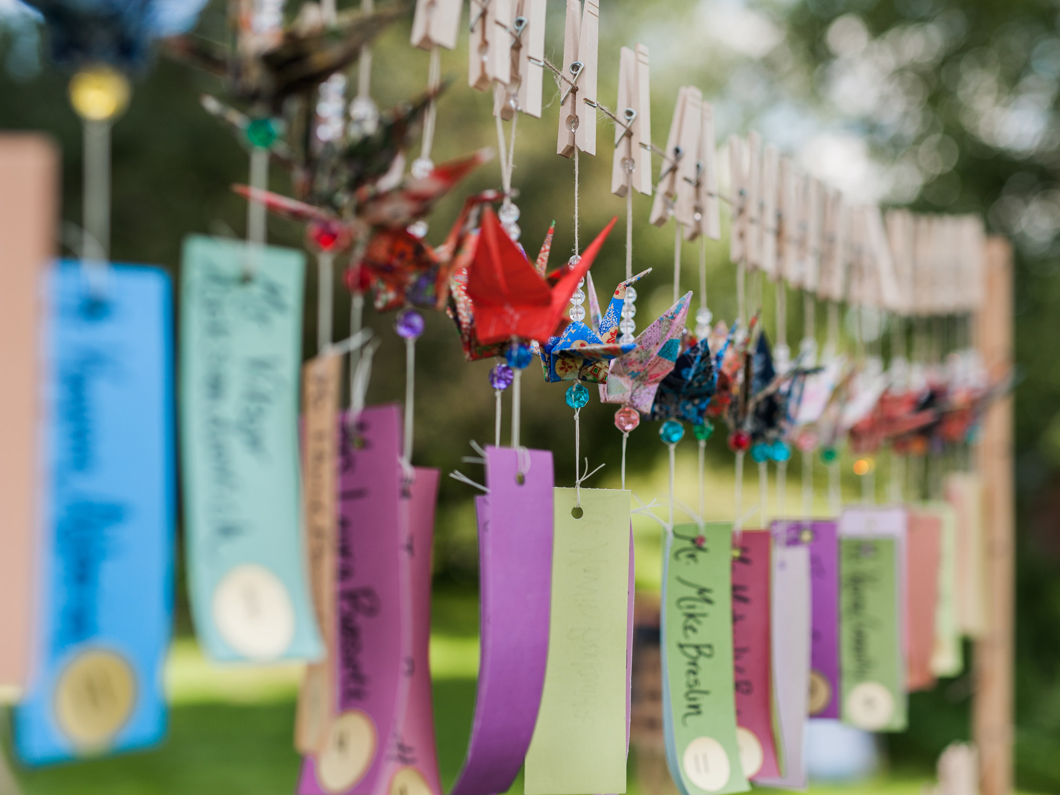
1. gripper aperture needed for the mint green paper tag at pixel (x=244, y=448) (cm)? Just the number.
4
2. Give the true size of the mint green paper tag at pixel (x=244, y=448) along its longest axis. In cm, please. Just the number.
16
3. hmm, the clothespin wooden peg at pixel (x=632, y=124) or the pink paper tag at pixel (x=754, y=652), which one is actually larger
pink paper tag
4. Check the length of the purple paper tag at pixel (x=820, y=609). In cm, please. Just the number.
11
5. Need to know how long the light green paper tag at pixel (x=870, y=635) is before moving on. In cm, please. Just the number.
12
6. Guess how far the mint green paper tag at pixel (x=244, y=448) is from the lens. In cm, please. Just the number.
54
